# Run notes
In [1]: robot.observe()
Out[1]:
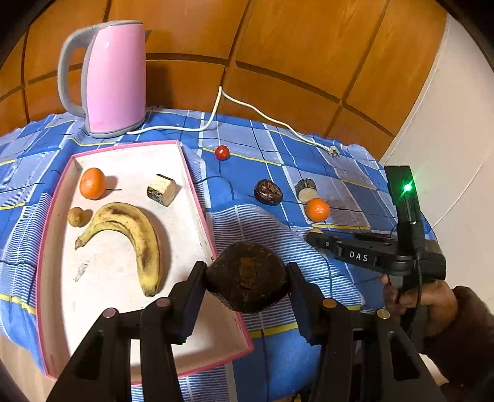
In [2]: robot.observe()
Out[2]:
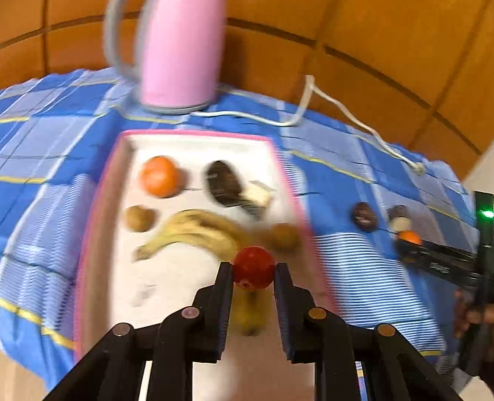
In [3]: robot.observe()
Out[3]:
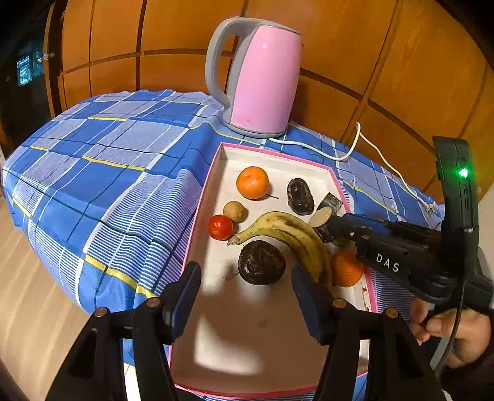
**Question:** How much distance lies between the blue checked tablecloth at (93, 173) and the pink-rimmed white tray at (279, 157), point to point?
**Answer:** 12.1 inches

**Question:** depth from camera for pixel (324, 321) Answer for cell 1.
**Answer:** 2.6 inches

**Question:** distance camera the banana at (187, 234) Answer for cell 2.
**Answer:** 7.3 inches

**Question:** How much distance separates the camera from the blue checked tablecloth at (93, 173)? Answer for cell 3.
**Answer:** 9.0 inches

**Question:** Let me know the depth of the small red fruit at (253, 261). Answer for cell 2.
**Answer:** 4.6 inches

